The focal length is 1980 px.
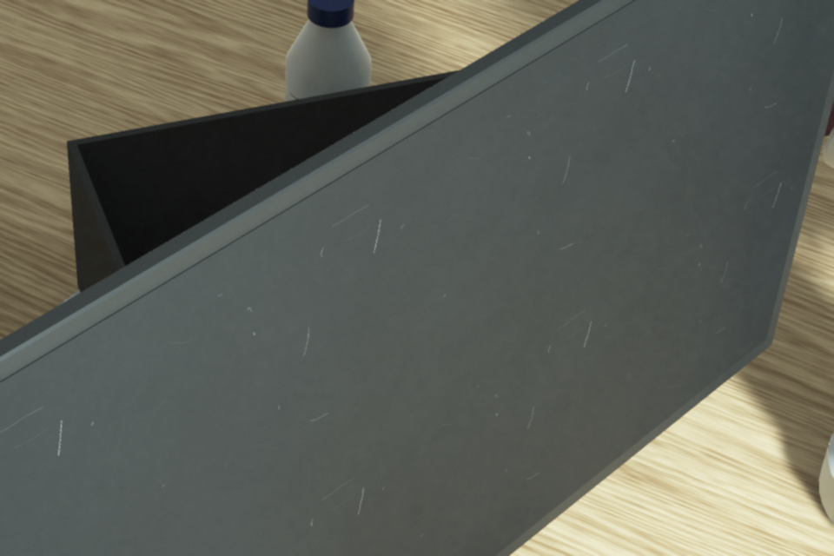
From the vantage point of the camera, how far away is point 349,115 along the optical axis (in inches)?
49.95

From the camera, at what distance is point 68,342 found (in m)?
0.641

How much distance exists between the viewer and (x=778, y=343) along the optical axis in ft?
4.223

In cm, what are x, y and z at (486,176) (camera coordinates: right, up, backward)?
(2.7, 4.0, -78.7)

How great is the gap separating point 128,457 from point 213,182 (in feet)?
1.894

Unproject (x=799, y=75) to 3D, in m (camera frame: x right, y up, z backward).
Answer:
(0.186, 0.099, -0.964)

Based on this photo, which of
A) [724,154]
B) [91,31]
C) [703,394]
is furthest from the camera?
[91,31]

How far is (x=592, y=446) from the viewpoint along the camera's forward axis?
1.012 m

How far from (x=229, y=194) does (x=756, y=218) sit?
0.393m

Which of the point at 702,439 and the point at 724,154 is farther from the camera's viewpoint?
the point at 702,439

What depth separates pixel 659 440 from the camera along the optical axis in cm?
121.7

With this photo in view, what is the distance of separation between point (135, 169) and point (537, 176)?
473 mm

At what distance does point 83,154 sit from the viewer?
1212 millimetres

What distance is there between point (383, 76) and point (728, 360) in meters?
0.472

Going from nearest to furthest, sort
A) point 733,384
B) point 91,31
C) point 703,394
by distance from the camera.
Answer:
point 703,394, point 733,384, point 91,31

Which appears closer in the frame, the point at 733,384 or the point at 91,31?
the point at 733,384

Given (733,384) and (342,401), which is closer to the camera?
(342,401)

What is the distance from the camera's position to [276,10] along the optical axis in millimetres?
1527

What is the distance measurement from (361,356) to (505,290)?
3.55 inches

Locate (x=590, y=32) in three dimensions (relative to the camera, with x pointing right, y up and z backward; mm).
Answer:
(69, 98, -790)

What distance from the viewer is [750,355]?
1114mm

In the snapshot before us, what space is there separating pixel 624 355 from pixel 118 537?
0.338 meters

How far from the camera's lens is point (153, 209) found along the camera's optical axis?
1261 millimetres
